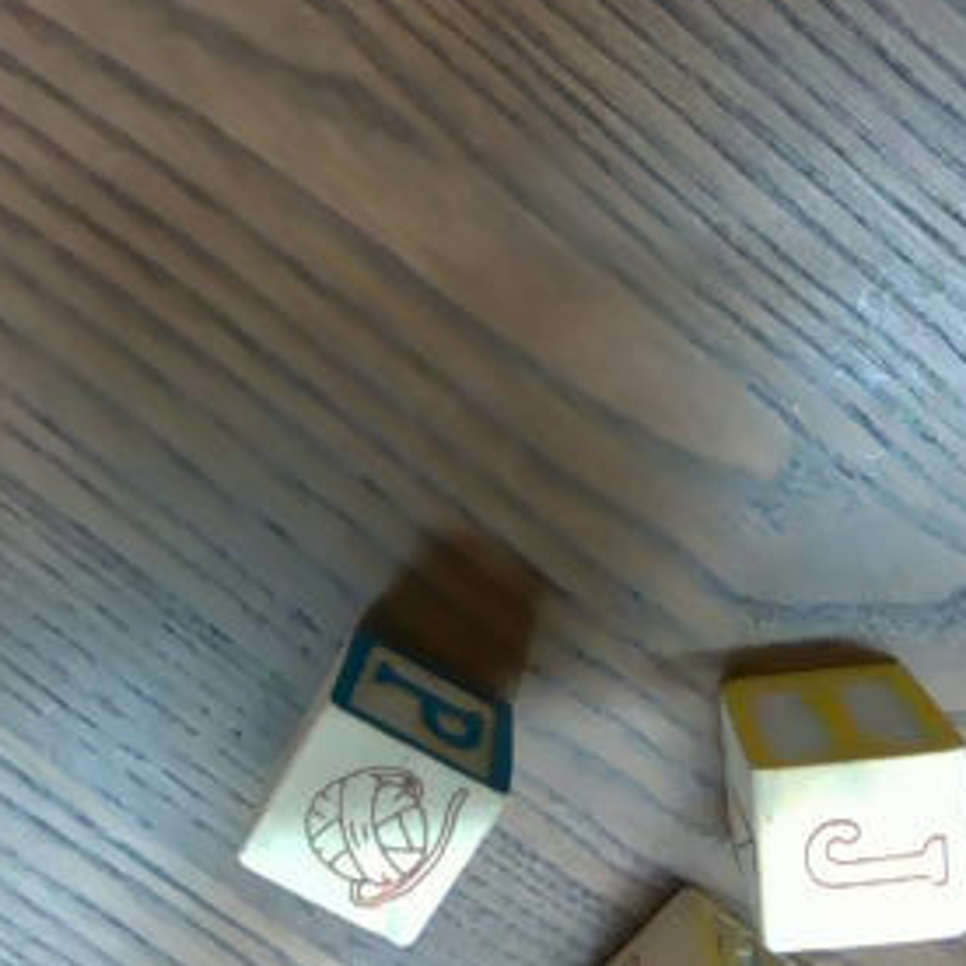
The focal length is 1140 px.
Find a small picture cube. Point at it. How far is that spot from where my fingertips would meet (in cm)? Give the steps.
Where the fingertips would meet: at (458, 955), depth ≈ 9.5 cm
Small picture cube: at (383, 799), depth ≈ 16.2 cm
Ahead = object depth - fingertip depth = 16.2 - 9.5 = 6.7 cm
Right of the fingertips ≈ -1.1 cm
Down from the fingertips ≈ 0.1 cm
Distance = sqrt(ahead^2 + right^2 + down^2) = sqrt(6.7^2 + (-1.1)^2 + 0.1^2) = 6.8 cm
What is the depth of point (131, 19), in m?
0.16
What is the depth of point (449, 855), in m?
0.16
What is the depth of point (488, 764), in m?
0.17
